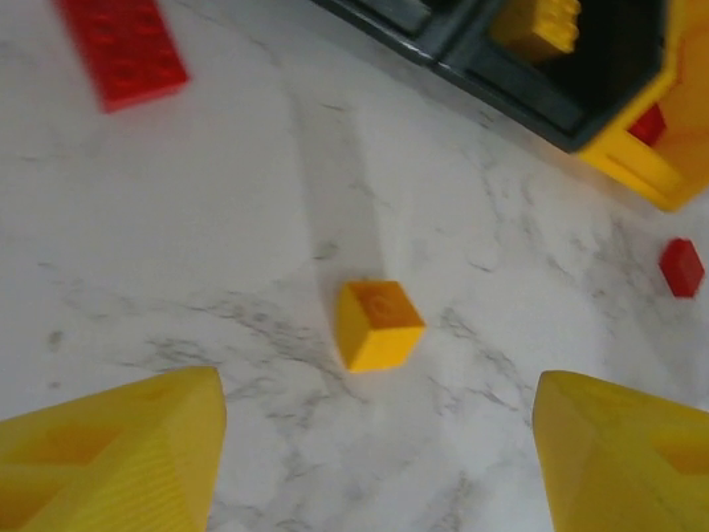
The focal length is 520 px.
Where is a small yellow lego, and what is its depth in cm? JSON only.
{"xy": [537, 23], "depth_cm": 28.6}
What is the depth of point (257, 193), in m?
0.232
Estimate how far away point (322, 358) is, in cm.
24.6
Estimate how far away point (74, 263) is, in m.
0.191
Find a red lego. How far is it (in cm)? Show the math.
Pixel: (106, 4)
Opposite edges: (77, 46), (158, 10)
Size in pixels = √((158 - 77)² + (46 - 10)²) = 89 px
Actual size ≈ 3.2 cm
Depth = focal length × actual size / size in pixels = 520 × 3.2 / 89 = 18.7 cm
